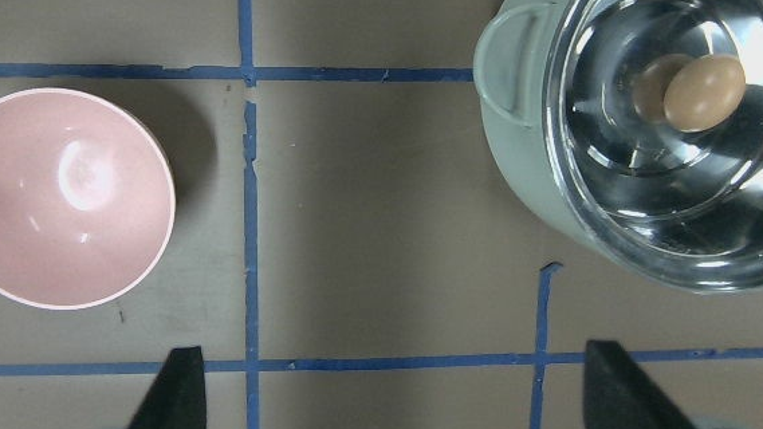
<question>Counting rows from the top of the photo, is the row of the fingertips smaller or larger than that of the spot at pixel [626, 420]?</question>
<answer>Smaller</answer>
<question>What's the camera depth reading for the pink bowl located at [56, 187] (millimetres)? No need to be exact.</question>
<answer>About 472 millimeters</answer>
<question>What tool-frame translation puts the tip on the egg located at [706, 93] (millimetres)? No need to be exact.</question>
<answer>222 millimeters to the right, 61 millimeters up, 245 millimeters forward</answer>
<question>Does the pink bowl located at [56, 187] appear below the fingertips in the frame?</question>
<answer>Nope</answer>
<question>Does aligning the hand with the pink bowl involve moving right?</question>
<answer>Nope</answer>
